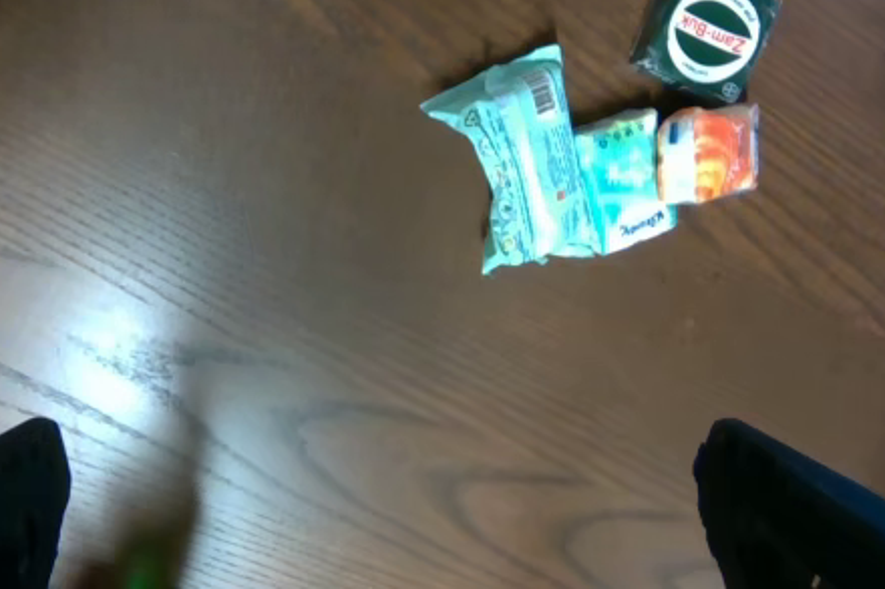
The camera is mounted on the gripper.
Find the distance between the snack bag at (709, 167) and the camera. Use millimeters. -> 359
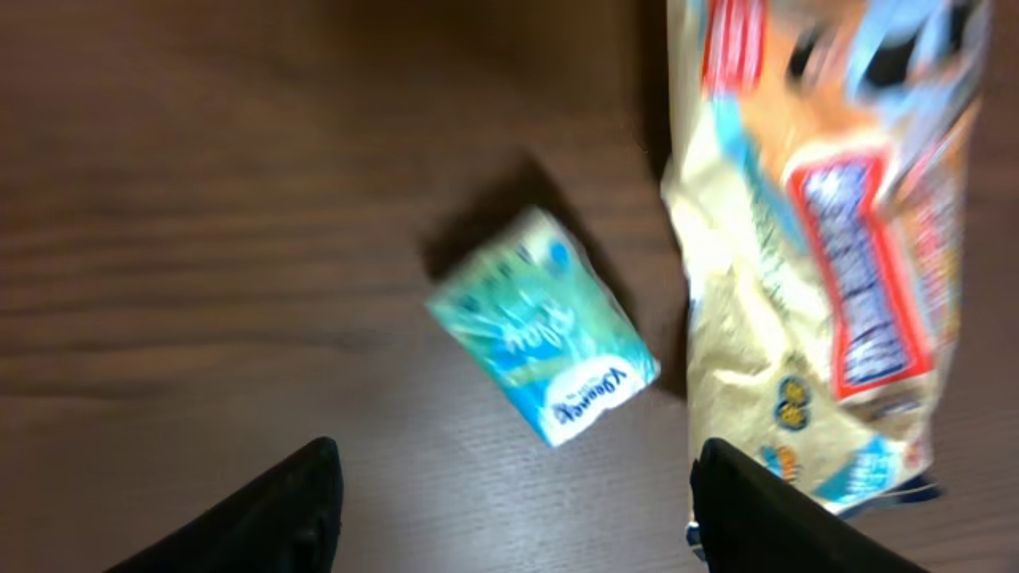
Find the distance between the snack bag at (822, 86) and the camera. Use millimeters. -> 156
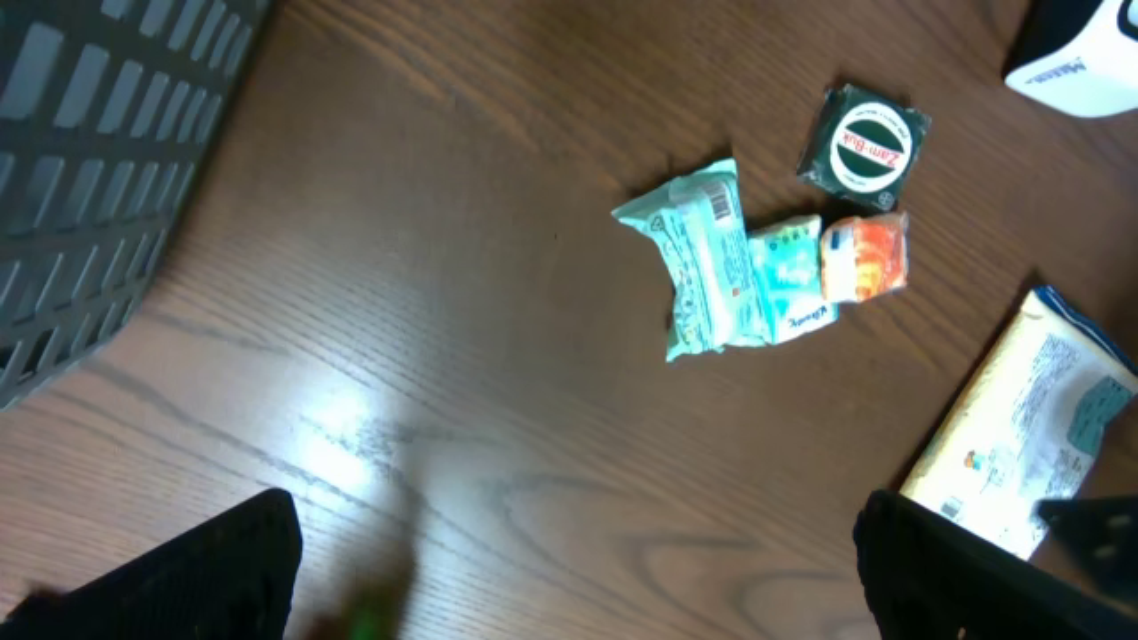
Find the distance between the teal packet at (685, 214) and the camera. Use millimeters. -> 345
